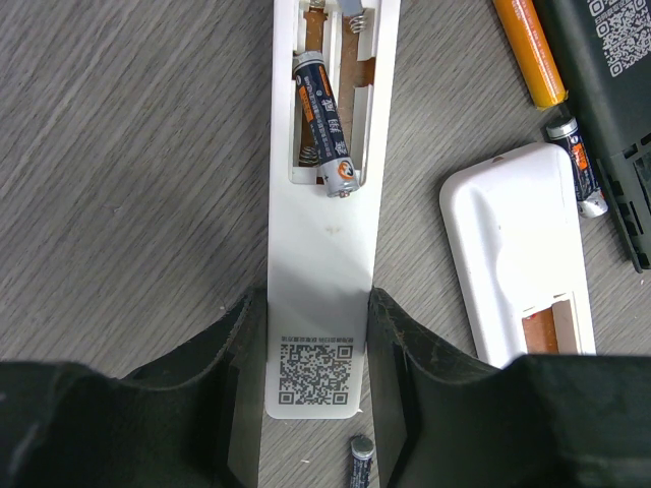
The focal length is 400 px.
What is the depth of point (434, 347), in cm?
8.7
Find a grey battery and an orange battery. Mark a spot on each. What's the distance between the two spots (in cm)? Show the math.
Grey battery: at (312, 83), depth ≈ 11.3 cm
Orange battery: at (519, 15), depth ≈ 13.2 cm
Difference in the image plane ≈ 7.5 cm
Depth difference = 13.2 - 11.3 = 1.9 cm
Total distance = sqrt(difference in the image plane^2 + depth difference^2) = sqrt(7.5^2 + 1.9^2) = 7.7 cm
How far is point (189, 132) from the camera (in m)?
0.131
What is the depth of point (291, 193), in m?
0.121
